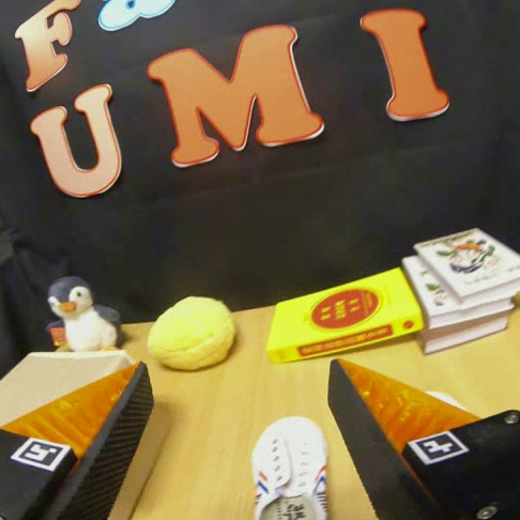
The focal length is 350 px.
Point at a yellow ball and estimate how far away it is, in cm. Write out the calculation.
Pixel: (189, 341)
Endpoints: (151, 328), (234, 338)
Size in the image = sqrt((234 - 151)**2 + (338 - 328)**2) = 84 px
Real size ~ 15.1 cm
Distance = focal length * real size / size in the image = 350 * 15.1 / 84 = 62.9 cm
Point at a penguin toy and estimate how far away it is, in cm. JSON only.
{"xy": [90, 320], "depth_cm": 69.4}
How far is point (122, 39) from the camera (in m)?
0.783
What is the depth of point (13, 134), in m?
0.939
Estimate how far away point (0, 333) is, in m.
0.888
